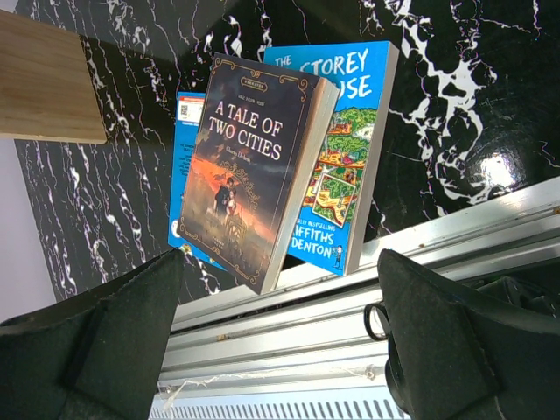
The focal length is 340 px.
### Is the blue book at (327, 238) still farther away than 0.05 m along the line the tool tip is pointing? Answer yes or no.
Yes

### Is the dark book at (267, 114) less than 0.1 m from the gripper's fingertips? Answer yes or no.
No

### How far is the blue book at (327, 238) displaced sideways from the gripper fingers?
My estimate is 0.042 m to the right.

